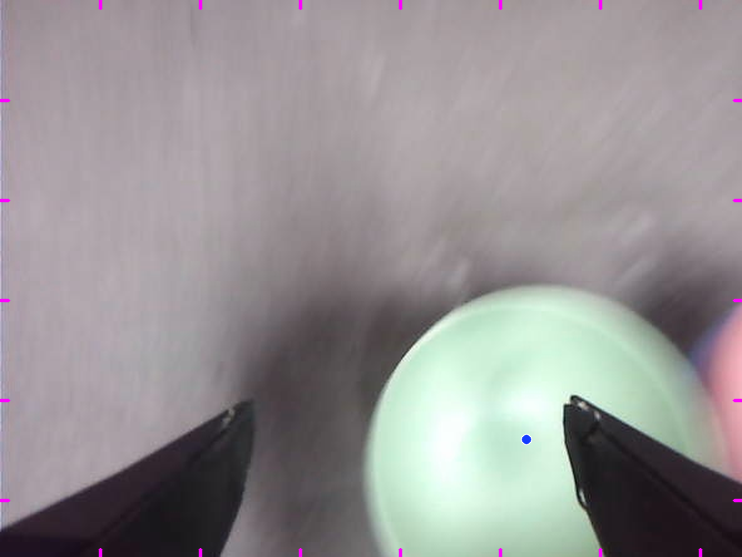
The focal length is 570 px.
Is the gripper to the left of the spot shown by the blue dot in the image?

Yep

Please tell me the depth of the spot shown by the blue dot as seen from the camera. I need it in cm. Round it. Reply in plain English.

The camera is 31 centimeters from the spot shown by the blue dot.

